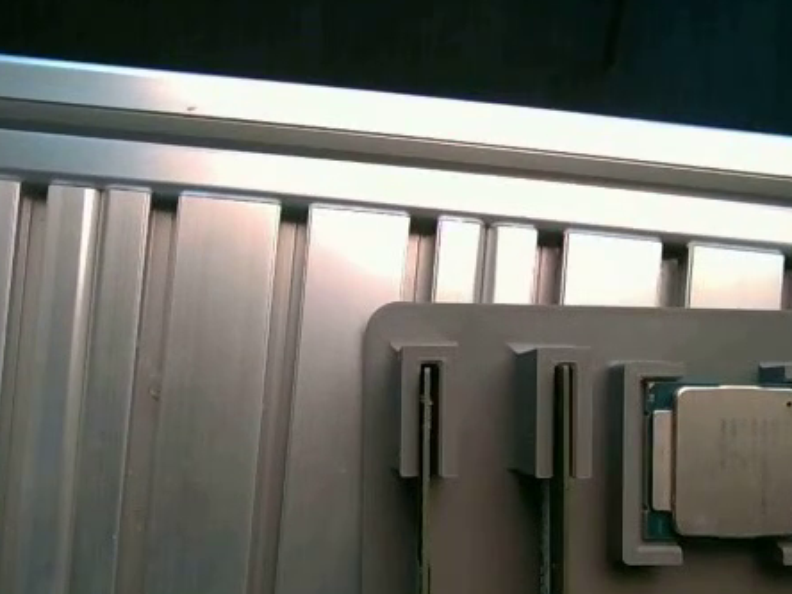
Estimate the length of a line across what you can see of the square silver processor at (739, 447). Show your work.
True size ~ 4.2 cm
Opposite edges: (739, 387), (739, 537)
Apparent size = 537 - 387 = 150 px
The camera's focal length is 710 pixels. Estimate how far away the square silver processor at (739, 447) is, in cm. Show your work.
Distance from the camera = focal length * true size / apparent size = 710 * 4.2 / 150 = 19.9 cm
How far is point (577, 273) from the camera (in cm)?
21.9
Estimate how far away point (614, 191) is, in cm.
22.2
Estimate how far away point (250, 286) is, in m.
0.216
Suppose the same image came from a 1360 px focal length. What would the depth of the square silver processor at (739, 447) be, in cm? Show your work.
Distance from the camera = focal length * true size / apparent size = 1360 * 4.2 / 150 = 38.1 cm
